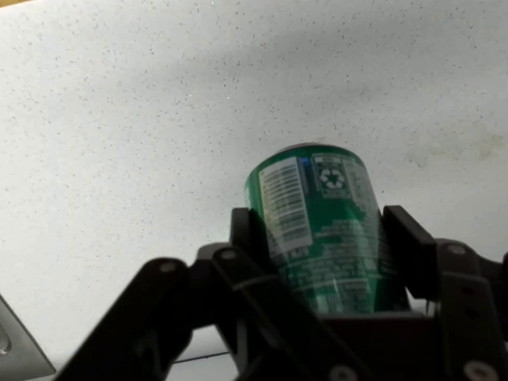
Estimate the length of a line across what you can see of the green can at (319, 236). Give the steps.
Actual size ≈ 4.4 cm
Opposite edges: (268, 253), (379, 218)
Size in pixels = √((379 - 268)² + (253 - 218)²) = 116 px
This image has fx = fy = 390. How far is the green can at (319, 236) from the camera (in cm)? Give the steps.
Distance from the camera = focal length × actual size / size in pixels = 390 × 4.4 / 116 = 14.8 cm
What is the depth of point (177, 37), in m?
0.438
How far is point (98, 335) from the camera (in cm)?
8.8
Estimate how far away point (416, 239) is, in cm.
13.2
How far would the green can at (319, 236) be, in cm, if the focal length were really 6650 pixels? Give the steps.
Distance from the camera = focal length × actual size / size in pixels = 6650 × 4.4 / 116 = 252.2 cm
